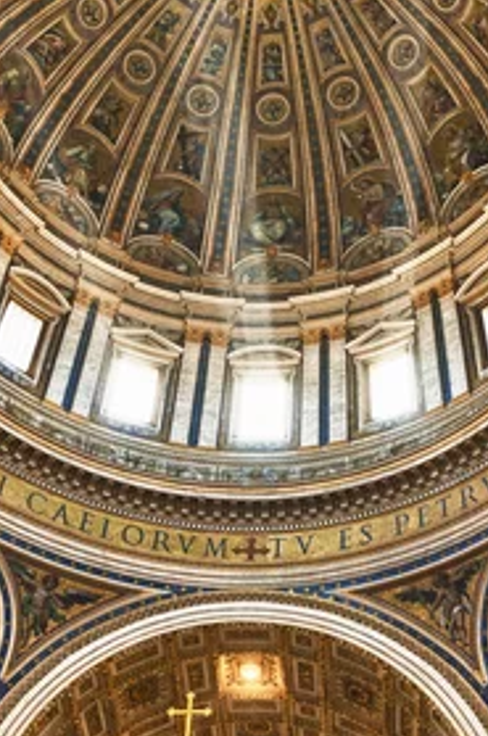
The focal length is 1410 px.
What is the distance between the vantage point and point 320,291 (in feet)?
92.3

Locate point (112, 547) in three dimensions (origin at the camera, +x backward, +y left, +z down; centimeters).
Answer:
(-2192, 200, 270)

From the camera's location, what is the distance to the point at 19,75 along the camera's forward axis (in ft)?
92.5

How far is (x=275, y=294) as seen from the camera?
28.5 m

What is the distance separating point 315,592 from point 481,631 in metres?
2.56

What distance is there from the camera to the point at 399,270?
27.3 m

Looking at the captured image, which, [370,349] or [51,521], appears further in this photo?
[370,349]

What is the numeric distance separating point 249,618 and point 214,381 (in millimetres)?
6139

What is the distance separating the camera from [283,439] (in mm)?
25053

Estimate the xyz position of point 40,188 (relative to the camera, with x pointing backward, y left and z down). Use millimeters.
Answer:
(-27763, 4023, -3540)

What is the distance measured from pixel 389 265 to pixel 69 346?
260 inches

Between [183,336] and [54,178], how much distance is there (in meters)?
4.29

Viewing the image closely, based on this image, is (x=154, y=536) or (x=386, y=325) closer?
(x=154, y=536)

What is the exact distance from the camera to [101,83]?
2977 centimetres

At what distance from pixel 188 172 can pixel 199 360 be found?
5304mm

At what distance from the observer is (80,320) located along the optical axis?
86.2 feet

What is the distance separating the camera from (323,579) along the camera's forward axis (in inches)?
847

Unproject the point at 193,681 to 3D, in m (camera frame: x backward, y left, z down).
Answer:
(-22.37, 0.77, 4.77)

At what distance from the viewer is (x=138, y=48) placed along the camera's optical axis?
30334 mm

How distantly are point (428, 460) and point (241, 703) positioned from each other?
488 cm

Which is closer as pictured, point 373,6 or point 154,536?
point 154,536
